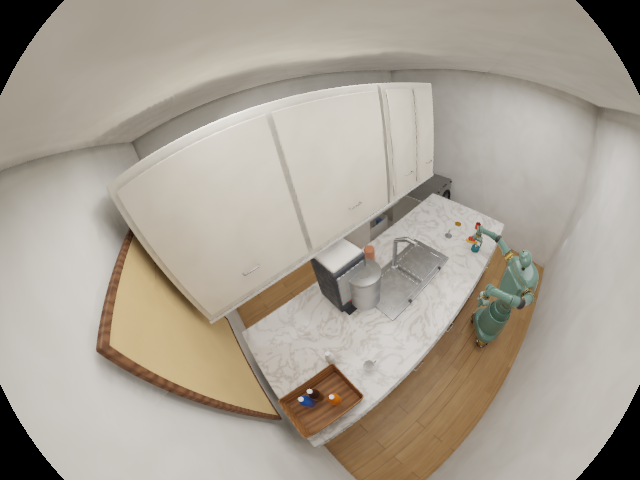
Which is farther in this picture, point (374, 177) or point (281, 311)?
point (281, 311)

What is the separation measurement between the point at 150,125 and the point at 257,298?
2.861m

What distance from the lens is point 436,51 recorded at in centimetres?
95.8

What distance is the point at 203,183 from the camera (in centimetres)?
80.4

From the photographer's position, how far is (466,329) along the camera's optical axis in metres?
2.101

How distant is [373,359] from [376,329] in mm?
263

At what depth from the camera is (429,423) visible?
141.1 cm

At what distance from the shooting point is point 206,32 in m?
0.306

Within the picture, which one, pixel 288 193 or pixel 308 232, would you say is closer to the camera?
pixel 288 193

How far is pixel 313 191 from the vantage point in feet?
3.880

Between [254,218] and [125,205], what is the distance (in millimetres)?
642

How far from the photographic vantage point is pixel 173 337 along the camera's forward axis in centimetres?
69.2

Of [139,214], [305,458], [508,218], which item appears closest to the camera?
[139,214]

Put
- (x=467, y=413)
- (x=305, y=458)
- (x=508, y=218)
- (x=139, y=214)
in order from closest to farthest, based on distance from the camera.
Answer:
1. (x=139, y=214)
2. (x=305, y=458)
3. (x=467, y=413)
4. (x=508, y=218)

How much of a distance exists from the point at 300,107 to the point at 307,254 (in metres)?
0.900

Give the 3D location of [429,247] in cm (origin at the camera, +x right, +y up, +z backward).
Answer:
(119.6, -8.2, -209.9)

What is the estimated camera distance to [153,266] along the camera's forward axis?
890 mm

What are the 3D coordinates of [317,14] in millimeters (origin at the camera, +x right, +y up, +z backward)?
(-8, 696, -385)

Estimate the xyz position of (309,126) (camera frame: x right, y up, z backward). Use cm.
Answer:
(-5.4, 58.3, -98.0)

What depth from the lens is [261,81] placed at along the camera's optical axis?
1.709 meters

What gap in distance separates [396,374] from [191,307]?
149.0 cm

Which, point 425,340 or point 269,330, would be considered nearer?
point 425,340

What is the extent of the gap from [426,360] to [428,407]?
585 millimetres
